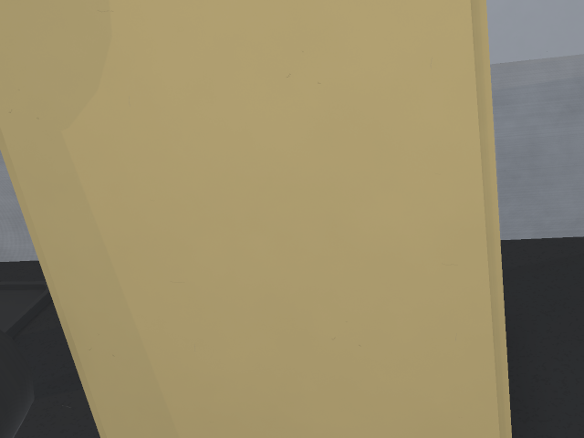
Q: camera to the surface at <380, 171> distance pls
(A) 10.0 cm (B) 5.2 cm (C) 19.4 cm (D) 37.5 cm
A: D
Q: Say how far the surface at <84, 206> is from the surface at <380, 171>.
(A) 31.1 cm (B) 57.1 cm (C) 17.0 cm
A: C
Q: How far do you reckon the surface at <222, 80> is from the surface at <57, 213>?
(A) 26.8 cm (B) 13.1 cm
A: B
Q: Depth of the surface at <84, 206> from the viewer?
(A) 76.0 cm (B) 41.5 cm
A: B
